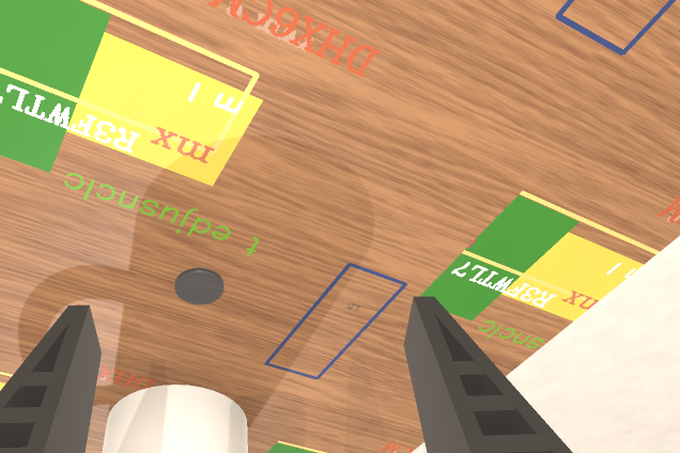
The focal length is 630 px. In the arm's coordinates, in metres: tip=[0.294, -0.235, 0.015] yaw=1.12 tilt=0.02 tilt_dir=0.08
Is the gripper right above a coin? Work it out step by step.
Coin: at (199, 285)
Where the gripper would land: (245, 154)
Gap right in the picture ≈ -0.020 m
Gap up in the picture ≈ -0.058 m
Picture right, in the arm's axes = (cos(yaw), sin(yaw)) = (cos(1.12), sin(1.12)) = (0.436, 0.900)
Picture up, in the arm's axes = (-sin(yaw), cos(yaw)) = (-0.900, 0.436)
Move = gap right × picture right + gap up × picture up = -0.020 × (0.436, 0.900) + (-0.058) × (-0.900, 0.436) = (0.043, -0.043) m
Target = tip + move = (0.294, -0.235) + (0.043, -0.043) = (0.337, -0.278) m
Length of the move = √(0.043² + (-0.043)²) = 0.061 m
Lined up (within 0.02 m)? 0.061 ≥ 0.02, so no
